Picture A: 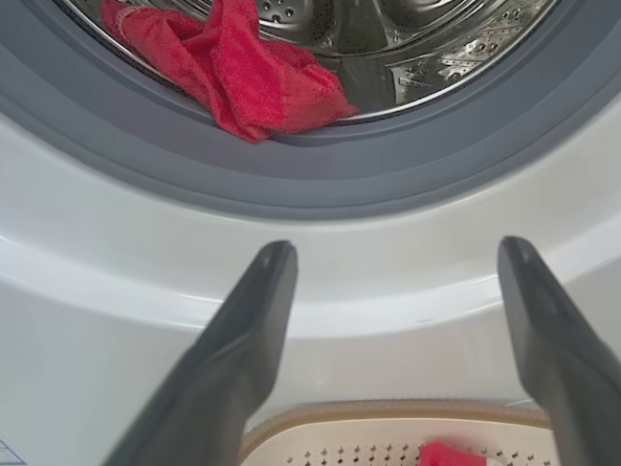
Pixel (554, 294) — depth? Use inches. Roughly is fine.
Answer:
3 in
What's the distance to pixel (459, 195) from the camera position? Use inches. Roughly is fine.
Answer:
10 in
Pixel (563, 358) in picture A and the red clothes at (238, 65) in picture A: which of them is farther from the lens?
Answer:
The red clothes at (238, 65) in picture A
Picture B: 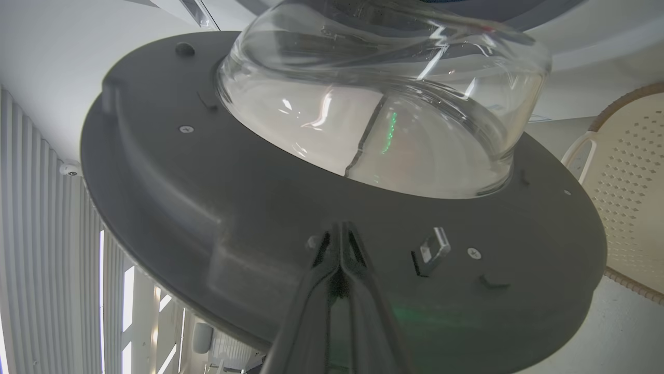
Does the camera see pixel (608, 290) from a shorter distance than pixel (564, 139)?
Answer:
Yes
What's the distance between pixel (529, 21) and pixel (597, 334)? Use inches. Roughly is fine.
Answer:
20 in
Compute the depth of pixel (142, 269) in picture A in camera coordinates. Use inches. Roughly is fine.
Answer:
12 in
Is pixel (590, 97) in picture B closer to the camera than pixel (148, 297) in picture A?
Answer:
No
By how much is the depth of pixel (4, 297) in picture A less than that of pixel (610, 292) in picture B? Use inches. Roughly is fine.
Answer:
4 in
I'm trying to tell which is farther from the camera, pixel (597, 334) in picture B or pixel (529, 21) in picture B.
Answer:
Pixel (597, 334) in picture B
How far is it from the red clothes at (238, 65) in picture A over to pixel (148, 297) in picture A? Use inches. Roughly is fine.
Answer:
5 in
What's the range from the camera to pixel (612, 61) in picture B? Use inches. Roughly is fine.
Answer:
11 in
